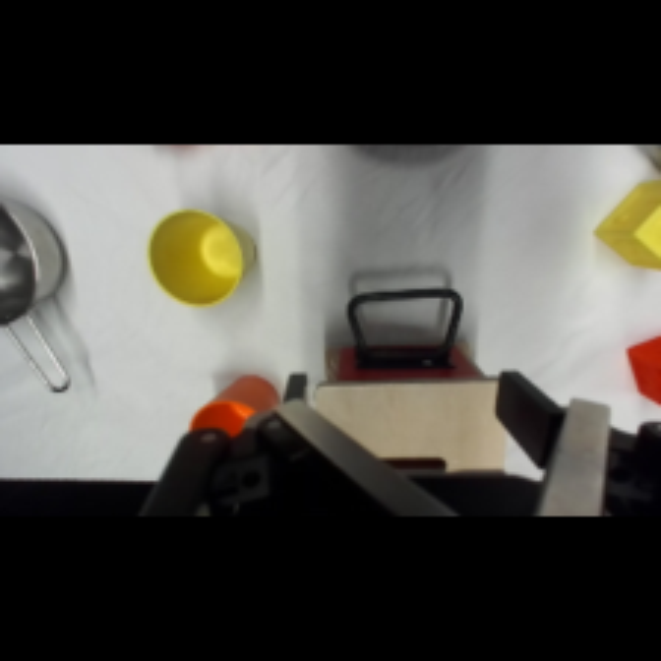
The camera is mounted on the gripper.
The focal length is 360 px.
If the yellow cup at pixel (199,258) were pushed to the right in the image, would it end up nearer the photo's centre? Yes
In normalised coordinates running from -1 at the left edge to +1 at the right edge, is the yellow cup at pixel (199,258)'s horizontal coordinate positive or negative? Negative
